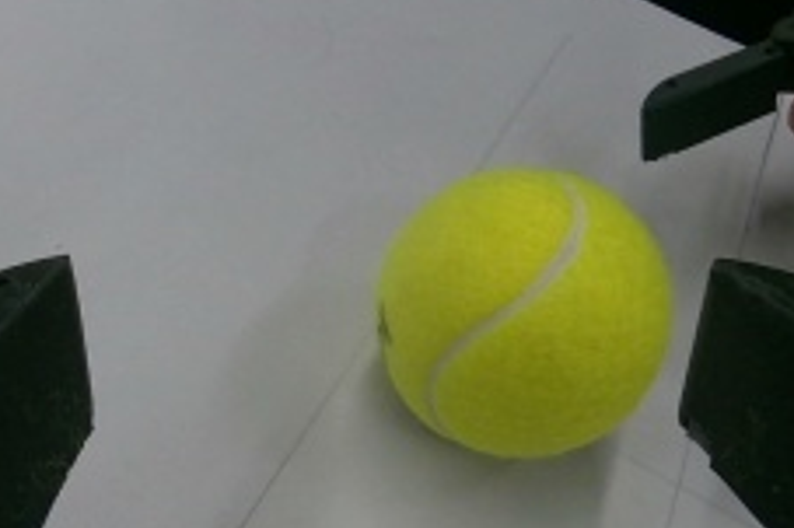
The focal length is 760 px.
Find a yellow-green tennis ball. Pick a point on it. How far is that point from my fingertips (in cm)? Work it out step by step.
Where the fingertips would meet: pixel (372, 334), depth ≈ 10.8 cm
Yellow-green tennis ball: pixel (526, 298), depth ≈ 14.8 cm
Forward = object depth - fingertip depth = 14.8 - 10.8 = 4.0 cm
Right of the fingertips ≈ 3.2 cm
Down from the fingertips ≈ -0.9 cm
Total distance = √(forward² + right² + down²) = √(4.0² + 3.2² + (-0.9)²) = 5.2 cm
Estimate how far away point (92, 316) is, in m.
0.191
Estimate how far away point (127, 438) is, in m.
0.175
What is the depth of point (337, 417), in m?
0.192
